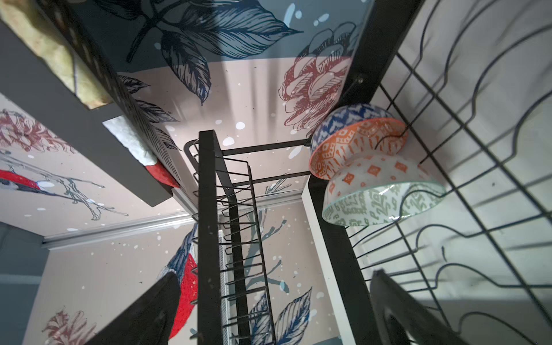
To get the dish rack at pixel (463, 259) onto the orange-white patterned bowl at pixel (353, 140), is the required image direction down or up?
Up
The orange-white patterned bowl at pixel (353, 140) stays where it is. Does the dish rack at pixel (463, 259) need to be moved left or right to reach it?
Left
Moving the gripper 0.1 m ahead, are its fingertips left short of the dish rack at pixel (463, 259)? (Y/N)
N
